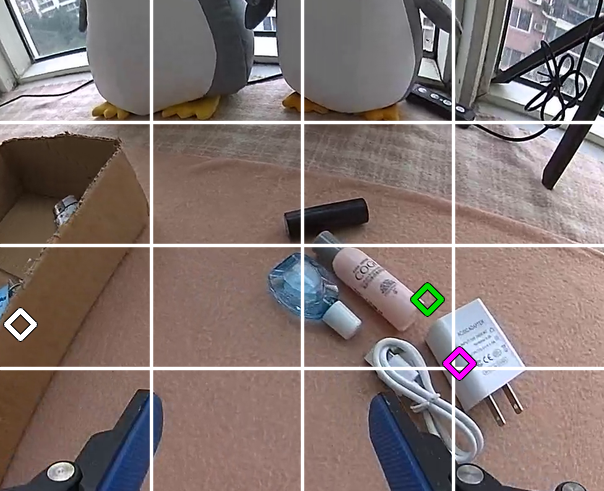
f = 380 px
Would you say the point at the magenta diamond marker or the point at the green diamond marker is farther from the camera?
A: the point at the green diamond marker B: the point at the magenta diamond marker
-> A
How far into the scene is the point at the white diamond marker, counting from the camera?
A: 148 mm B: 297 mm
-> A
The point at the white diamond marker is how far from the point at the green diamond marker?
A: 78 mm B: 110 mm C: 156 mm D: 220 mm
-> D
